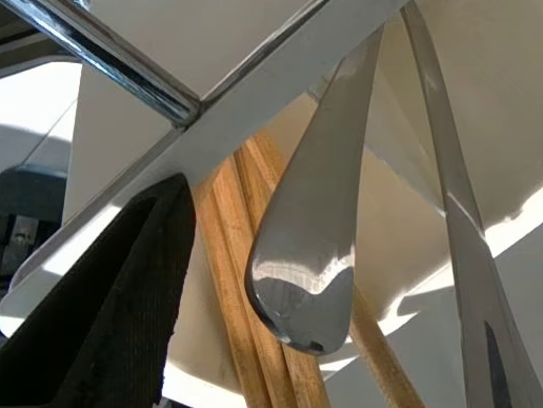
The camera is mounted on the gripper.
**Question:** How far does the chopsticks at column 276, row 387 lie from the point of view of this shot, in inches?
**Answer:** Maybe 6.8 in.

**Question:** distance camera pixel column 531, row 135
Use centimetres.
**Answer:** The camera is 16.0 cm from pixel column 531, row 135.

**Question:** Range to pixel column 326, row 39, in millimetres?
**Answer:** I'd say 120 mm.

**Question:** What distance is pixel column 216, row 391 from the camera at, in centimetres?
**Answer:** Maybe 17.9 cm.

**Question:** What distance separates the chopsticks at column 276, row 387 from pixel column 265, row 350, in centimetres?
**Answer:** Somewhere around 1.0 cm.

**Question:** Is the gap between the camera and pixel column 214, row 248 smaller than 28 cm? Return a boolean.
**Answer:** True

